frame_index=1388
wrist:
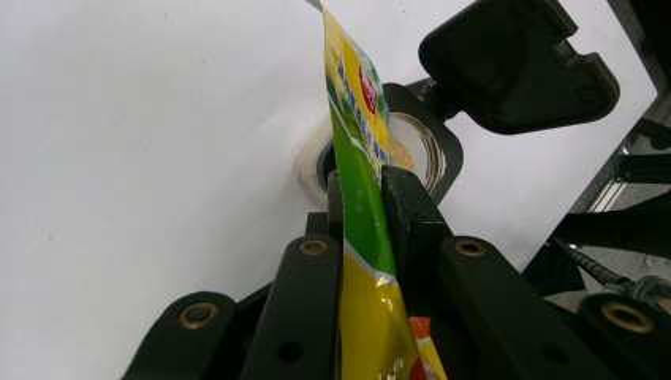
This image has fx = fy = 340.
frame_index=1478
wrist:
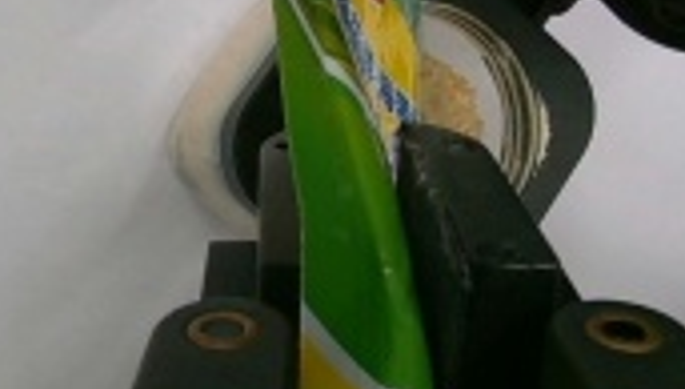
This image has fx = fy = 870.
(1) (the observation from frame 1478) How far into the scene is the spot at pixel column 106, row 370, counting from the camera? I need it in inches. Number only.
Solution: 10.0
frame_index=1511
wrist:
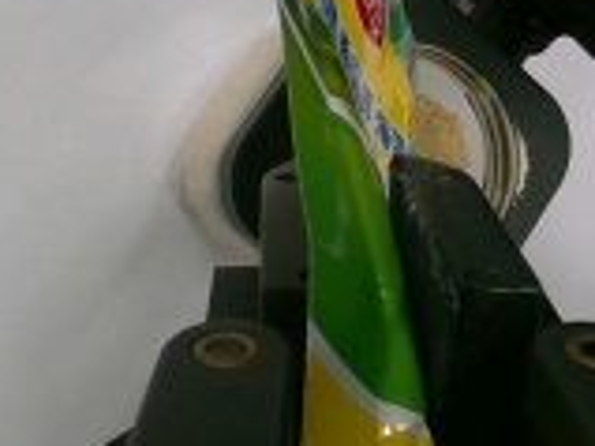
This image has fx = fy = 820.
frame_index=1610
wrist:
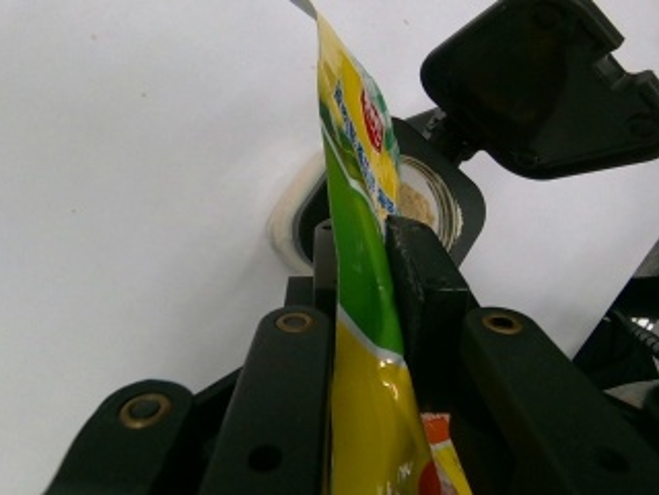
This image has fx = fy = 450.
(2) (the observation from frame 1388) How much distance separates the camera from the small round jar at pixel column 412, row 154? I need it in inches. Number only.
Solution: 8.1
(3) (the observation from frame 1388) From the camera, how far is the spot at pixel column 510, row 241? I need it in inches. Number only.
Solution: 13.0
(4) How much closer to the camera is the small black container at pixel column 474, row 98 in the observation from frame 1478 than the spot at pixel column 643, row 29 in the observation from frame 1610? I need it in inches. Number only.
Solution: 5.0
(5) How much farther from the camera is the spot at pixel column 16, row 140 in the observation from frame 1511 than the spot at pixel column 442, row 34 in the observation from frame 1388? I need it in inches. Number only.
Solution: 3.2
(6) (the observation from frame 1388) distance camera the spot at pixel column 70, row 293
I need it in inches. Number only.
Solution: 8.6
